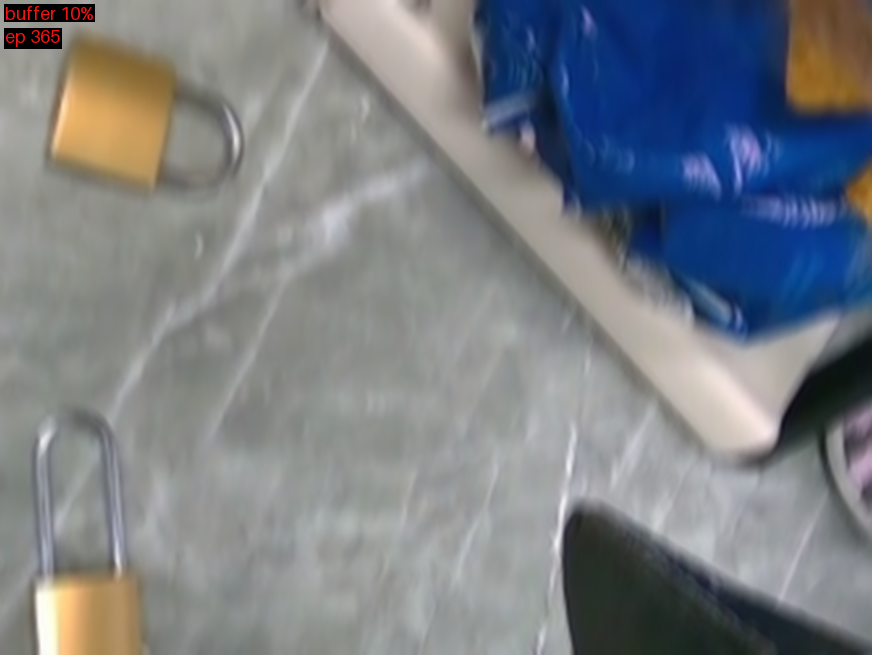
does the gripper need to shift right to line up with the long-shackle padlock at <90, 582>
no
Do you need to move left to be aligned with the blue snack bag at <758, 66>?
no
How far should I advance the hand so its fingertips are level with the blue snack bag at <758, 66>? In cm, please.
Looks like 15.8 cm.
